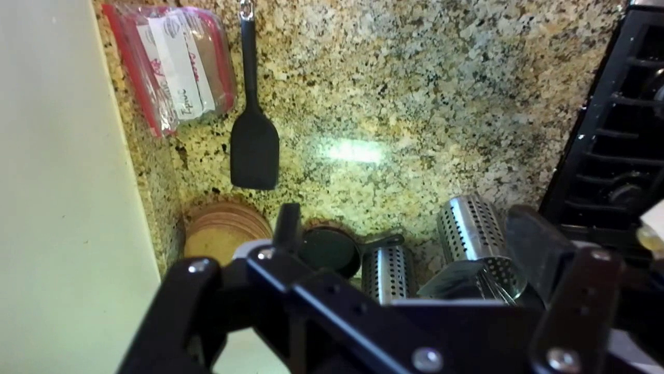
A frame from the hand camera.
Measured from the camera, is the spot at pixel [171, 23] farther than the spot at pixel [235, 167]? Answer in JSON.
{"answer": false}
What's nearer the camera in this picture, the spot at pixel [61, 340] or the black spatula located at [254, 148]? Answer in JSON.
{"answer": "spot at pixel [61, 340]"}
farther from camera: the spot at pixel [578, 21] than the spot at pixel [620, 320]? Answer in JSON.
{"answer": true}
